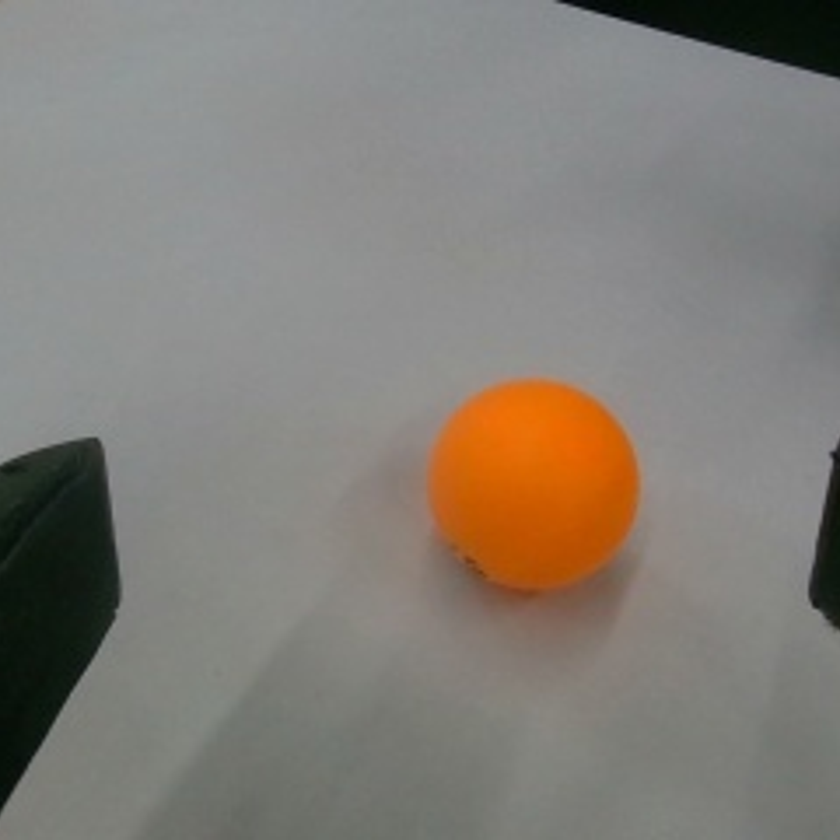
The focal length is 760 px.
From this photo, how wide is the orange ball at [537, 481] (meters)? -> 0.037 m
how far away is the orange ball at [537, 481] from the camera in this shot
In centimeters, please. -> 13.1 cm
